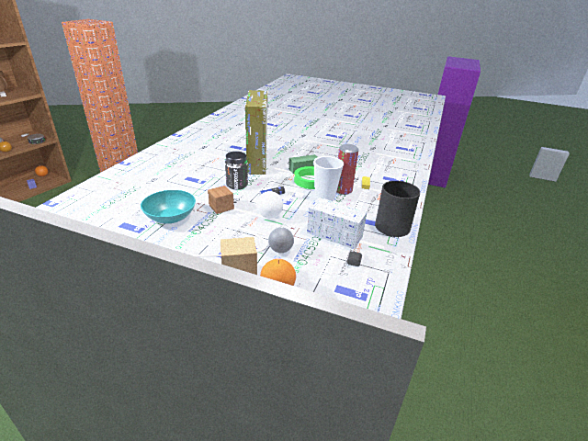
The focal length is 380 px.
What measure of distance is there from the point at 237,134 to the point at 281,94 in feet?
1.91

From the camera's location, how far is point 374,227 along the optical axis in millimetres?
946

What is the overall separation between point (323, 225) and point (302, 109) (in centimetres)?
96.5

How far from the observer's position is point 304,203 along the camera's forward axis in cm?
102.6

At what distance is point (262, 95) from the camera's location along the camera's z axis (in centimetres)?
113.2

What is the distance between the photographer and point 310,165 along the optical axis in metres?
1.17

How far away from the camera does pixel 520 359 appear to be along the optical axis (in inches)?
57.19

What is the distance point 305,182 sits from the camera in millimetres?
1085

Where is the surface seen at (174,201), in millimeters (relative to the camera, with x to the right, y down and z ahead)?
(-306, -48, 974)

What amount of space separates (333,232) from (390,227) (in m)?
0.14

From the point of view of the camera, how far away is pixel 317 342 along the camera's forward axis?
0.41 m

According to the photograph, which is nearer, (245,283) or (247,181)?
(245,283)

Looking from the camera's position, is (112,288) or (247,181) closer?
(112,288)

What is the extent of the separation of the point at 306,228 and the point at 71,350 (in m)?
0.54

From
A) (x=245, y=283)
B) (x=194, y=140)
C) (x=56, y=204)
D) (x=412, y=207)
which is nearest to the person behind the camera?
(x=245, y=283)

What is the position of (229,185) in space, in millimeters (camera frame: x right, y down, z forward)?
(-180, -98, 1062)

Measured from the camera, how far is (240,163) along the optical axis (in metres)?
1.03

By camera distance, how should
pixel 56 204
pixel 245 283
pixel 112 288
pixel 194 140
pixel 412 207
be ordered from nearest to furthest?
1. pixel 245 283
2. pixel 112 288
3. pixel 412 207
4. pixel 56 204
5. pixel 194 140

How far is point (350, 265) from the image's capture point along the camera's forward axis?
818 millimetres

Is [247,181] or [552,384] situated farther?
[552,384]

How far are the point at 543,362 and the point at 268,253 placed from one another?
1.26 metres

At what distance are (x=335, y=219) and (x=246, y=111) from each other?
418 mm

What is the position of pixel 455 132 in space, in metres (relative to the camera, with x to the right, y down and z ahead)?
(1.008, -0.549, 2.388)
